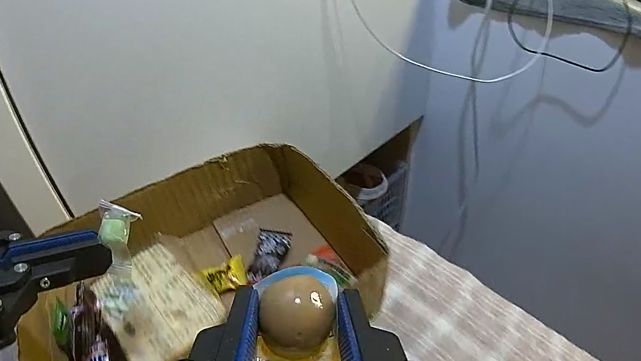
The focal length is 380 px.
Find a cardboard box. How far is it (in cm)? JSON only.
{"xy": [217, 204], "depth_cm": 34.9}
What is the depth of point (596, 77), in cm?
40.9
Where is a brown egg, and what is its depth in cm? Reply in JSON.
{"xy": [295, 307], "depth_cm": 11.5}
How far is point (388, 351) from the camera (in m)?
0.087
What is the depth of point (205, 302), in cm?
24.3
